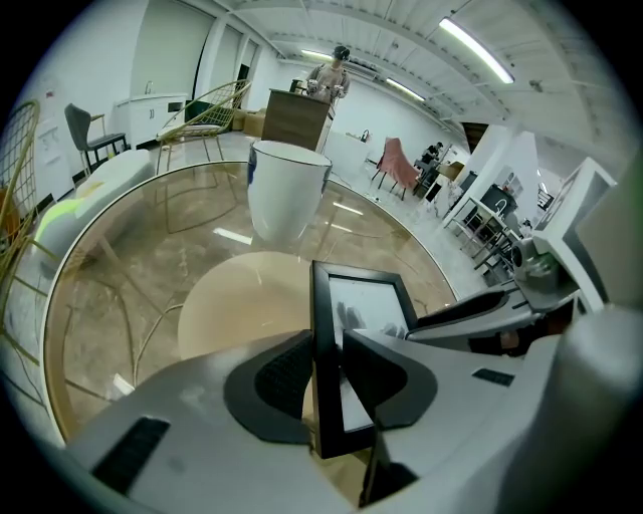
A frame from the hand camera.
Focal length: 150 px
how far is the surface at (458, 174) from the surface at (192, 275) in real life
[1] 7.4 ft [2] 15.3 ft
2
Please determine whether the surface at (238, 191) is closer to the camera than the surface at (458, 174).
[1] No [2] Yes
2
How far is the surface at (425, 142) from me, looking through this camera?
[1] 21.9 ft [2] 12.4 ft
2
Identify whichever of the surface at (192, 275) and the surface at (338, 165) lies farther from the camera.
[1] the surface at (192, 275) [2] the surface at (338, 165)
2
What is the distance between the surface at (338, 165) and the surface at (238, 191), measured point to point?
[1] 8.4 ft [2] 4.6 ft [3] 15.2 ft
1
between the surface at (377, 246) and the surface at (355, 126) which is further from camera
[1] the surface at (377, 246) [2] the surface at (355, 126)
2
